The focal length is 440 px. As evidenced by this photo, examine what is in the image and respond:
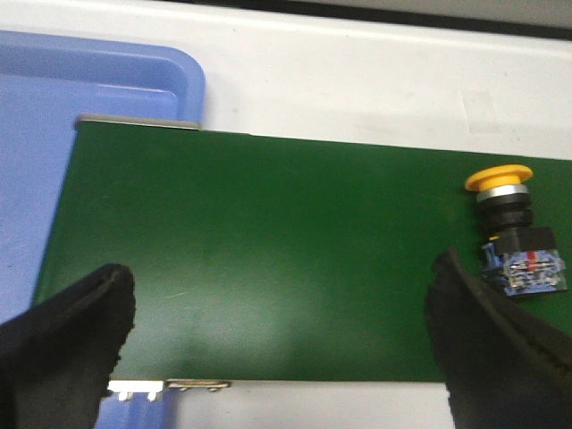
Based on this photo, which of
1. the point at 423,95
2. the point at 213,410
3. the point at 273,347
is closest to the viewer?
the point at 273,347

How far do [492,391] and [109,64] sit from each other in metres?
0.352

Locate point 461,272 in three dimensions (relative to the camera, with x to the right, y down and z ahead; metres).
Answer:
(0.037, 0.016, 0.093)

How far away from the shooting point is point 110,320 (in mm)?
93

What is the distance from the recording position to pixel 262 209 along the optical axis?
0.273 meters

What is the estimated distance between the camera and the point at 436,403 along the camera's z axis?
30.9 cm

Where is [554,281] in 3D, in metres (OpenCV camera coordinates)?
(0.155, 0.050, 0.256)

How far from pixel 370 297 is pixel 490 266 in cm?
7.8

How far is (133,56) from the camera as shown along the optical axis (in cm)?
34.8

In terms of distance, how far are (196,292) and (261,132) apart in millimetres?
165

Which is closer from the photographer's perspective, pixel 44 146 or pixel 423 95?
pixel 44 146

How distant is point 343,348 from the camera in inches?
9.69

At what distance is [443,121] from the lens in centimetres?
39.6

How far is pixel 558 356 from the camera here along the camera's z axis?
0.068 metres

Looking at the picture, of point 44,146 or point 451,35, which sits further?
point 451,35

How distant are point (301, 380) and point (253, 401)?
7.0 centimetres

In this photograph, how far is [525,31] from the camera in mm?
457

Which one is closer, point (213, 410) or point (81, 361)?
point (81, 361)

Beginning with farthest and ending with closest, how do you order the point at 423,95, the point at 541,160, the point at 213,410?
1. the point at 423,95
2. the point at 541,160
3. the point at 213,410

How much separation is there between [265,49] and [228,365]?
0.932 ft

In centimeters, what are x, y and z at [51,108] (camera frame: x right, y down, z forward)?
(-18.6, -6.8, 34.9)

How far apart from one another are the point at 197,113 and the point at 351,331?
7.59 inches

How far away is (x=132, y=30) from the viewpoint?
0.394 m
